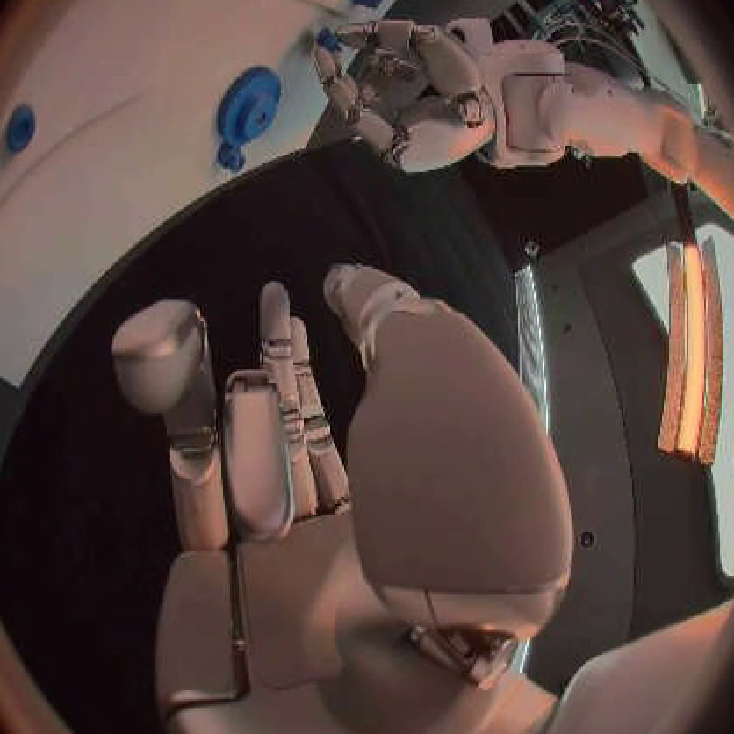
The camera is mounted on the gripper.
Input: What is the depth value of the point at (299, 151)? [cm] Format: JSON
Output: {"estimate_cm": 26.3}
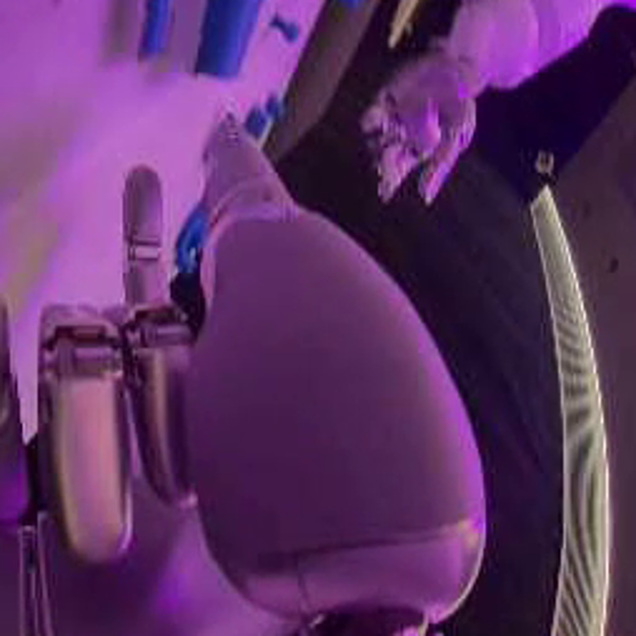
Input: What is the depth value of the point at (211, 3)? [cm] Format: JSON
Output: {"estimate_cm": 12.2}
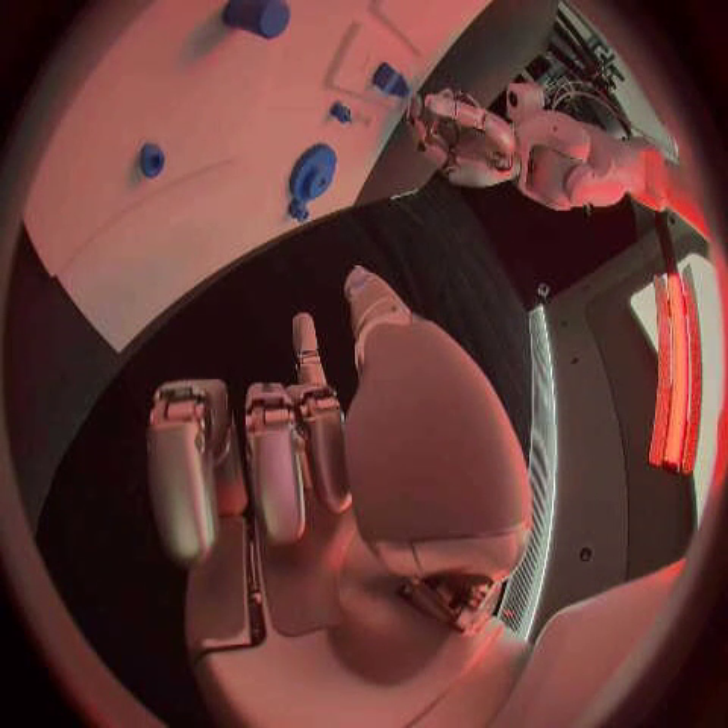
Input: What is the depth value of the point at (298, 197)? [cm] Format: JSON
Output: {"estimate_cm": 17.9}
